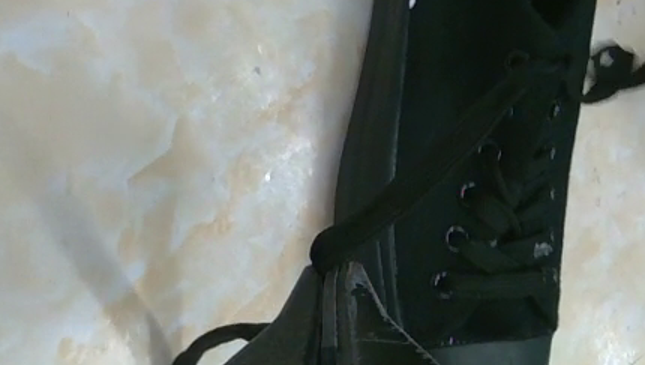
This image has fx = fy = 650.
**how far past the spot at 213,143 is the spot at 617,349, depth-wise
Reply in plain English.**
The distance from the camera to the spot at 617,349 exceeds that to the spot at 213,143 by 101 millimetres.

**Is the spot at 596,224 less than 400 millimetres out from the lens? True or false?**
true

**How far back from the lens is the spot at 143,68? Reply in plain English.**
The spot at 143,68 is at a depth of 212 millimetres.

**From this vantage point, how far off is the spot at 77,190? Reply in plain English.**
The spot at 77,190 sits 206 millimetres from the camera.

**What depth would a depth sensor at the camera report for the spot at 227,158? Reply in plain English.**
Seen from the camera, the spot at 227,158 lies at a depth of 227 millimetres.

